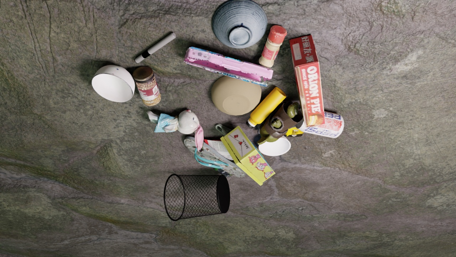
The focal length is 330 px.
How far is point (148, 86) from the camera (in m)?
0.90
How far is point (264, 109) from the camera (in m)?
0.96
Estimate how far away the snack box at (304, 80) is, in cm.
88.3
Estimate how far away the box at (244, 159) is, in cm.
110.3
